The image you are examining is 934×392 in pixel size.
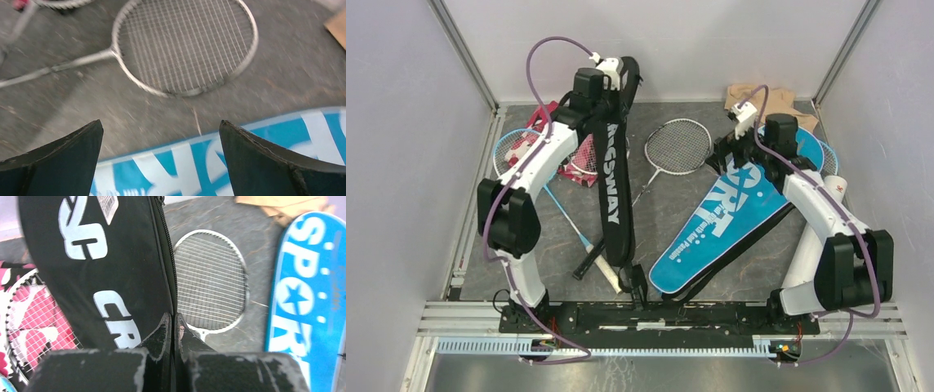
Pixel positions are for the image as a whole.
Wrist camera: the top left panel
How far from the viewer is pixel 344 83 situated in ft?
1.116

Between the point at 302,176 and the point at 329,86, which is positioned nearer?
the point at 302,176

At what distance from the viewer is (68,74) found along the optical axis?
34.8cm

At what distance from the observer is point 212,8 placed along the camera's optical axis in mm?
374

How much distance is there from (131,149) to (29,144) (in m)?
0.168

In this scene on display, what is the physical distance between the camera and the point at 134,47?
35.8 cm

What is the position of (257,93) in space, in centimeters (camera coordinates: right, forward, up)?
(13.5, 33.7, 0.8)

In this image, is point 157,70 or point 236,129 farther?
point 157,70

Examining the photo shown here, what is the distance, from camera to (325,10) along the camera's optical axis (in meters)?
0.374

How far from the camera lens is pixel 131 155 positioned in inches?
11.88

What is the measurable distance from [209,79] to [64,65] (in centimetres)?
24.9

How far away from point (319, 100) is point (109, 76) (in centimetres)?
34.2

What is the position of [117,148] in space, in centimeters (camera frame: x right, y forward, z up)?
(-8.7, 31.6, -7.8)

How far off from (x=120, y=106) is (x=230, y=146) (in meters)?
0.239

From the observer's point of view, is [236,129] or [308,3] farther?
[308,3]

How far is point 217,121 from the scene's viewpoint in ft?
1.070

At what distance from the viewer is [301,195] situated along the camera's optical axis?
0.064 metres

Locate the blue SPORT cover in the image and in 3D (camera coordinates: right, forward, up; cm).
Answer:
(191, 181), at (2.5, 28.6, -11.6)
